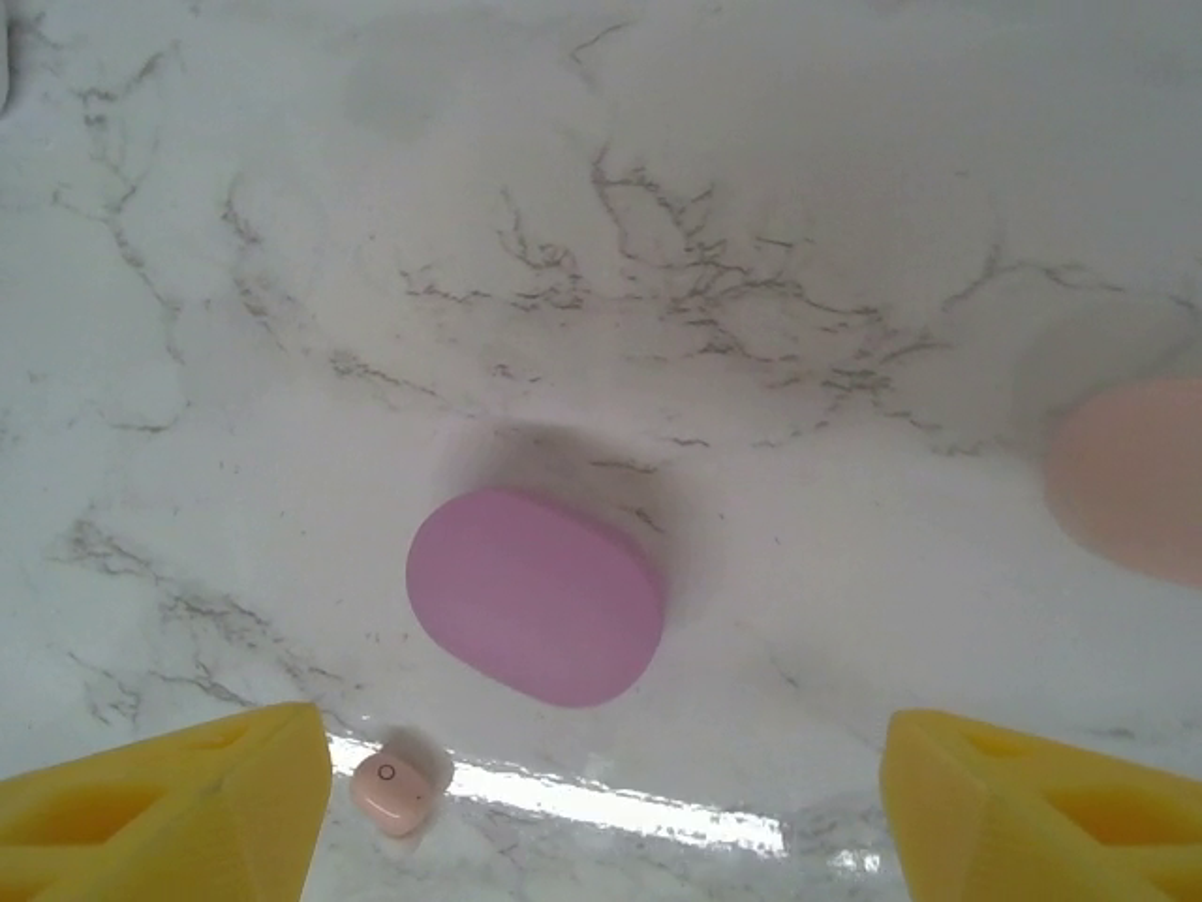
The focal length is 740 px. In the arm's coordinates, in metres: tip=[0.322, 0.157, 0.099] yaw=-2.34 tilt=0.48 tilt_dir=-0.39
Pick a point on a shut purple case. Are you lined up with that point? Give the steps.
Shut purple case: pixel (534, 594)
Going straight down, the gripper lands at: (664, 621)
Gap right in the picture ~ -0.028 m
Gap up in the picture ~ 0.005 m
Picture right, in the arm's axes = (cos(yaw), sin(yaw)) = (cos(-2.34), sin(-2.34)) = (-0.696, -0.718)
Picture up, in the arm's axes = (-sin(yaw), cos(yaw)) = (0.718, -0.696)
Move = gap right * picture right + gap up * picture up = -0.028 * (-0.696, -0.718) + 0.005 * (0.718, -0.696) = (0.023, 0.017) m
Goal = tip + move = (0.322, 0.157) + (0.023, 0.017) = (0.345, 0.174) m
Distance to move = sqrt(0.023**2 + 0.017**2) = 0.029 m
Lined up (within 0.02 m)? 0.029 >= 0.02, so no
